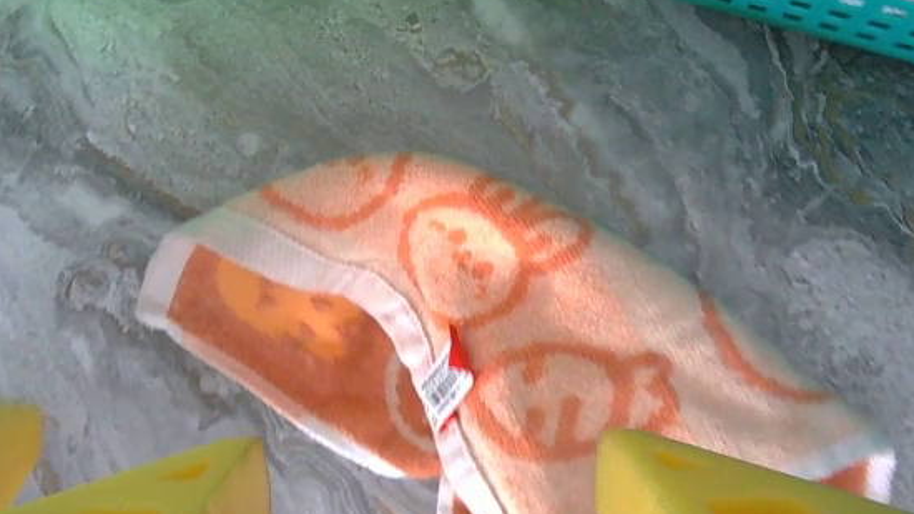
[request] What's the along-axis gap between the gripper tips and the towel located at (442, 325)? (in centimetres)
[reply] The towel located at (442, 325): 10.8 cm.
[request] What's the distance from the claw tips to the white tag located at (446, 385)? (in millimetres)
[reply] Around 117 mm to the white tag located at (446, 385).
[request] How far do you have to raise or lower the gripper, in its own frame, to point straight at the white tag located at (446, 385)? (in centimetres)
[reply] The gripper's vertical error to the white tag located at (446, 385), expressed in its own frame, is 6.5 cm down.
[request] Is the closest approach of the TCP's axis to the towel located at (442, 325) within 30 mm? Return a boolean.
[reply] false
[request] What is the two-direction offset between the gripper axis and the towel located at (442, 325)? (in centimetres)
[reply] The alignment correction needed for the towel located at (442, 325) in the gripper's frame is 0.5 cm right and 5.0 cm down.
